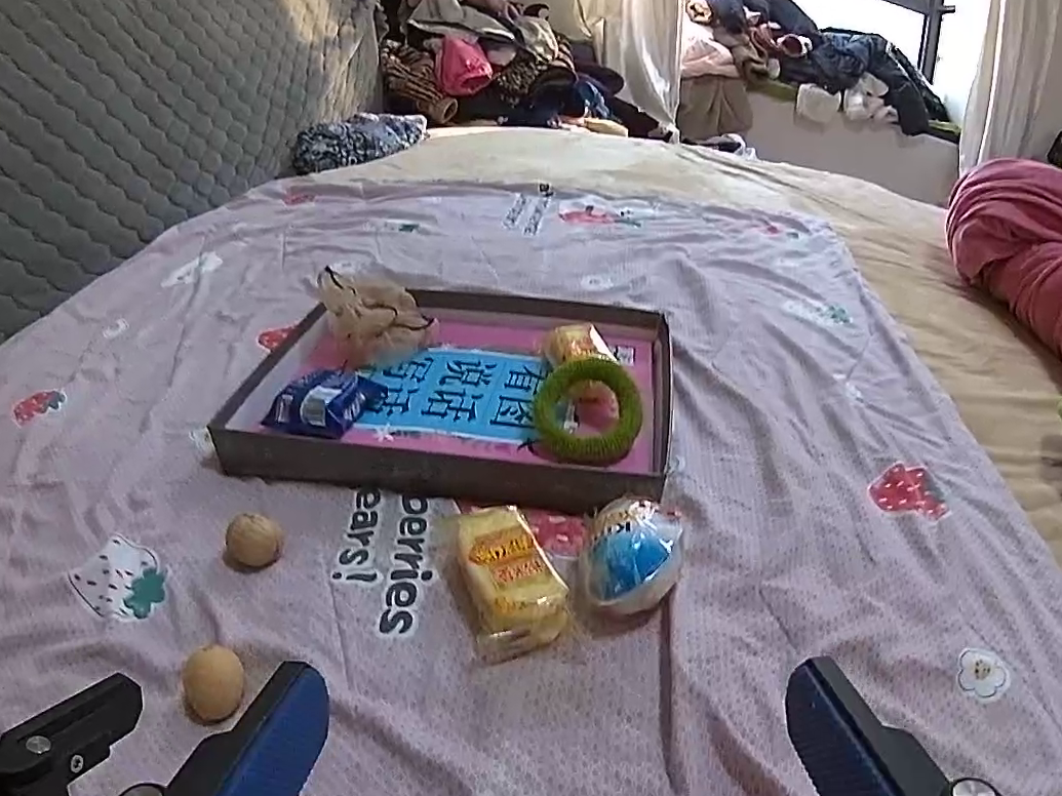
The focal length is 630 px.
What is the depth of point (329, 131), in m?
1.178
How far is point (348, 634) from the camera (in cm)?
28.7
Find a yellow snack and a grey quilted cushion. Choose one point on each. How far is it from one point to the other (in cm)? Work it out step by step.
Yellow snack: at (518, 597), depth ≈ 27.9 cm
Grey quilted cushion: at (136, 120), depth ≈ 70.2 cm
Gap in the image plane ≈ 91.8 cm
Depth gap = 70.2 − 27.9 = 42.3 cm
Total distance = √(gap in the image plane² + depth gap²) = √(91.8² + 42.3²) = 101.1 cm
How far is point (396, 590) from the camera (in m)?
0.314
